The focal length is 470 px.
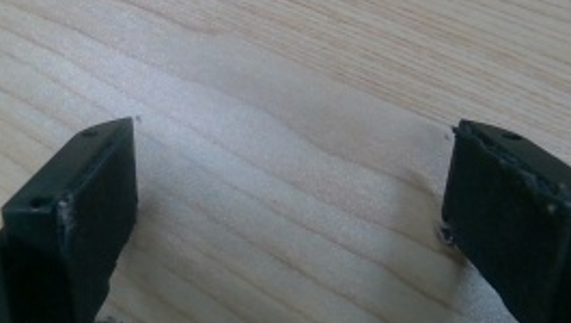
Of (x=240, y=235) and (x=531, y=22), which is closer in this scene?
(x=240, y=235)

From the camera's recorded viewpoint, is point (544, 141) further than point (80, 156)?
Yes

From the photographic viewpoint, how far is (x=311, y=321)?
0.326 feet

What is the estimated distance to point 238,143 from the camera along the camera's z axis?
4.47 inches

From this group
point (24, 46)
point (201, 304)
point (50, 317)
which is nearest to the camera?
point (50, 317)

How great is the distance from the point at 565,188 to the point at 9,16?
5.38 inches

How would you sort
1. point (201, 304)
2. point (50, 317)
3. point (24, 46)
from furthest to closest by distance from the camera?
point (24, 46) > point (201, 304) > point (50, 317)

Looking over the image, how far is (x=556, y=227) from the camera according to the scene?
0.219 feet

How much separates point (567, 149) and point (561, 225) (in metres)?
0.06

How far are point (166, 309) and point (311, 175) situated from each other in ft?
0.14

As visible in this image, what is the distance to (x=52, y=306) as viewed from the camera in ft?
0.21

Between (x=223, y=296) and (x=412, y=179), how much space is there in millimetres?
51

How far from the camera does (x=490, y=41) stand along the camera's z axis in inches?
5.17

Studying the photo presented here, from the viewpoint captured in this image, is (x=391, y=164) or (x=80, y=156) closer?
(x=80, y=156)

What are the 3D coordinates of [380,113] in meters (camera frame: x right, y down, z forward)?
(0.024, -0.012, 0.120)

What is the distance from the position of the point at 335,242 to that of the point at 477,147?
1.47 inches

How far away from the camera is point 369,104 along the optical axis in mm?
121

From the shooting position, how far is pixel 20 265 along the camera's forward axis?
6.2 centimetres

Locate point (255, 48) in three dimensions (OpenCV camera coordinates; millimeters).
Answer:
(-8, -31, 125)

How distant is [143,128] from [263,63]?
36 millimetres

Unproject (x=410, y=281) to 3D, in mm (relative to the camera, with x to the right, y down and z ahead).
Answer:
(26, 25, 104)

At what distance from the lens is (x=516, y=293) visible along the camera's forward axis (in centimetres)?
7.6

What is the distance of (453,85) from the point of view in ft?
0.41
